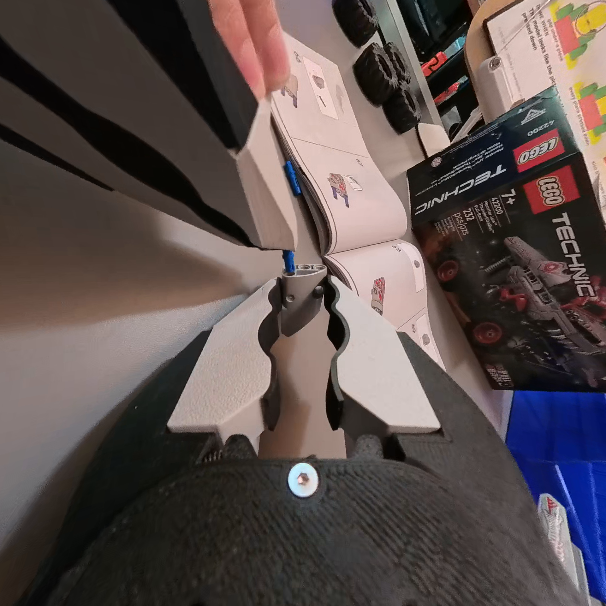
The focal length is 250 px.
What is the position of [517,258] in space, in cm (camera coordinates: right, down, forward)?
(21.8, -4.5, 25.8)

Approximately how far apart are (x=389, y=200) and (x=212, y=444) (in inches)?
9.78

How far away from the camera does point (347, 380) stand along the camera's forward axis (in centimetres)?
7.5

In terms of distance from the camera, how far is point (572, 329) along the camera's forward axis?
0.869ft

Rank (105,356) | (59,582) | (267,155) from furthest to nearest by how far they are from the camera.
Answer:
(105,356)
(267,155)
(59,582)

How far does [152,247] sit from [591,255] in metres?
0.343

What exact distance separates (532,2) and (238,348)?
48.0cm

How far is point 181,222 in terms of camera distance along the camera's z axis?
0.127 m

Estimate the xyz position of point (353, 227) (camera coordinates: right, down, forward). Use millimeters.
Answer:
(39, -58, 197)

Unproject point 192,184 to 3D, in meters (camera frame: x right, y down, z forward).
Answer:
(-0.031, -0.033, 0.071)

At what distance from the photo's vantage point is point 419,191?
0.309m

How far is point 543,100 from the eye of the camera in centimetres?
23.4

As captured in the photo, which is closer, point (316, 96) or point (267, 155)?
point (267, 155)

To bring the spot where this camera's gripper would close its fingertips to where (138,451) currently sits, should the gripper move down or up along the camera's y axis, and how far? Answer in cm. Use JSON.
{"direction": "down", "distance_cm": 4.8}

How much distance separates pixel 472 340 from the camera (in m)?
0.335

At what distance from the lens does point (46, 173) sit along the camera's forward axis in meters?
0.097

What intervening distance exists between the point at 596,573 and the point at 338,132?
58.1cm

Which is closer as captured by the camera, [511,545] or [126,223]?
[511,545]

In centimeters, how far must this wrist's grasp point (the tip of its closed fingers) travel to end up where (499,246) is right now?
23.4

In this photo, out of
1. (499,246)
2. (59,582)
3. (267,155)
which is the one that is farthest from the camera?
(499,246)

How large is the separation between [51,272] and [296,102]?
8.15 inches

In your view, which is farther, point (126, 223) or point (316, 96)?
point (316, 96)

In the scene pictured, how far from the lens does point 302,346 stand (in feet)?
0.522

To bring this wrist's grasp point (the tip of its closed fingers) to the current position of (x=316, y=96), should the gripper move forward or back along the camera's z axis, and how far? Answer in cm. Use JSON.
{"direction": "forward", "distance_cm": 7.5}

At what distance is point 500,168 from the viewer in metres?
0.243

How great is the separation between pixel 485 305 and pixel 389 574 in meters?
0.334

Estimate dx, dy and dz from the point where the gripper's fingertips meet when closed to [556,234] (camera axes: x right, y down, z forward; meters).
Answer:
(0.231, -0.048, 0.079)
